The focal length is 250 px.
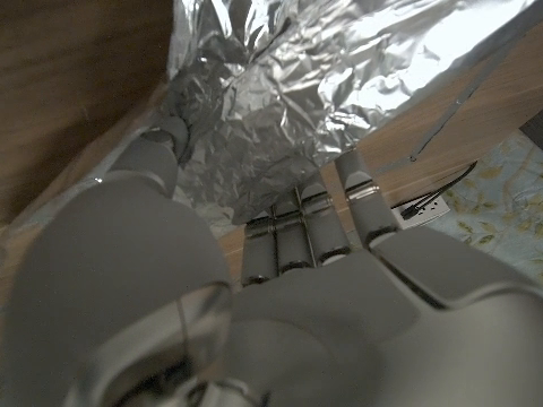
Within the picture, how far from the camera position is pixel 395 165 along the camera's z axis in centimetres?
32.9

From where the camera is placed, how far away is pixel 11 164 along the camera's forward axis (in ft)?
0.40

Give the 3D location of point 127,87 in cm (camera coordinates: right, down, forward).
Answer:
(-6.6, -4.8, 11.3)

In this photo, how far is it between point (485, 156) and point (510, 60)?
397 mm

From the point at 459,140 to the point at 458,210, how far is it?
28.5cm

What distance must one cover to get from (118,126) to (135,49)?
0.123 ft

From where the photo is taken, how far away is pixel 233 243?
1.129 feet

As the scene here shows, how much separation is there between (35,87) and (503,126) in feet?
1.61

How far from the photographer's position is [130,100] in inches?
4.64

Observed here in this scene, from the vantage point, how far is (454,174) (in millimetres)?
482

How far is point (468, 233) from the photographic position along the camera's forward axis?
551 mm

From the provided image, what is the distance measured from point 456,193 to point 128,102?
64.6 cm

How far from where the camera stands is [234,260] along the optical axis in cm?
40.9

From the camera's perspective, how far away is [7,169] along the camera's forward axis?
0.401 feet

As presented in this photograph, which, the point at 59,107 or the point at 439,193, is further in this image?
the point at 439,193

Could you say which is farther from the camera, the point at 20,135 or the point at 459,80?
the point at 459,80

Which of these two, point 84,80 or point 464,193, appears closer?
point 84,80

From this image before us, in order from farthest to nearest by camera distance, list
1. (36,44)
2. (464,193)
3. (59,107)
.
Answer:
(464,193) → (59,107) → (36,44)

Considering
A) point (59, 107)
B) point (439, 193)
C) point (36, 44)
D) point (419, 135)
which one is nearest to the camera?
point (36, 44)

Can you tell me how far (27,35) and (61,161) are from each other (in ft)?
0.20

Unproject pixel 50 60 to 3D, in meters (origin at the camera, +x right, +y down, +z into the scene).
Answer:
(-0.084, -0.050, 0.093)

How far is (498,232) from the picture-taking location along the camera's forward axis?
0.53m

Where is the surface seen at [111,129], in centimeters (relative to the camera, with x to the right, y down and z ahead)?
(-8.1, -3.4, 12.5)
